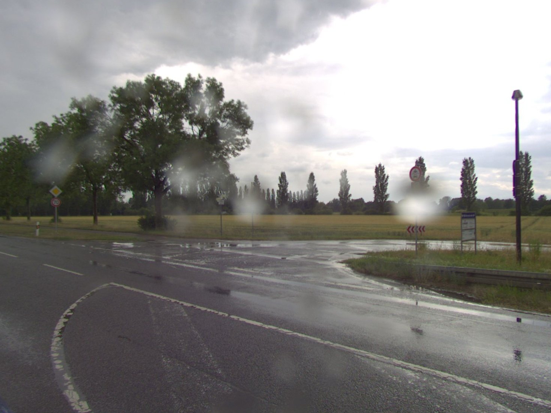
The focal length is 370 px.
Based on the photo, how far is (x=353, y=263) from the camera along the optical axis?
1156 cm

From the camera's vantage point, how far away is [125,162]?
31327 mm

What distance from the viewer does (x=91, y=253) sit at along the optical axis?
50.8ft

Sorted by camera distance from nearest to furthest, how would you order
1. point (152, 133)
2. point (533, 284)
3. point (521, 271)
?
point (533, 284) < point (521, 271) < point (152, 133)

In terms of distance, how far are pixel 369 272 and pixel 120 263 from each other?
745 centimetres

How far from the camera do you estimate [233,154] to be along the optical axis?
33.9m

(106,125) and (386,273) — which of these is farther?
(106,125)

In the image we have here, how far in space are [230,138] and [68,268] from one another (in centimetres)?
2195

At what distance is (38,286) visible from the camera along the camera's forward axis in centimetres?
776

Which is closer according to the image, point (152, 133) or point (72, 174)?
point (152, 133)

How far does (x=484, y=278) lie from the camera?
25.6ft

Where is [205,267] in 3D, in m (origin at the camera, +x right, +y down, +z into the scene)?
(-2.05, 1.75, 11.10)

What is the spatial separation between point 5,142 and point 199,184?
2933cm

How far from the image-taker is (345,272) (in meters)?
10.3

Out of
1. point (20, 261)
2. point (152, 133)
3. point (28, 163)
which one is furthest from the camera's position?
point (28, 163)

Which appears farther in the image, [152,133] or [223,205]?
[152,133]

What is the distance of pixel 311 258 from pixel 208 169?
18127 mm

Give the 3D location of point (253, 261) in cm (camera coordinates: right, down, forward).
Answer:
(-74, 179, 1262)

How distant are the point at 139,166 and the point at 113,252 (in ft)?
37.3

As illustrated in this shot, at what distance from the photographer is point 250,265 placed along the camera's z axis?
1144 centimetres

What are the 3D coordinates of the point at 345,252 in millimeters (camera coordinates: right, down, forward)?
(3190, 2013, 16862)

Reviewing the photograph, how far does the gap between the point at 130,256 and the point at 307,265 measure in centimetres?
717

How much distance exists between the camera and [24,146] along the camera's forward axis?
4410 cm
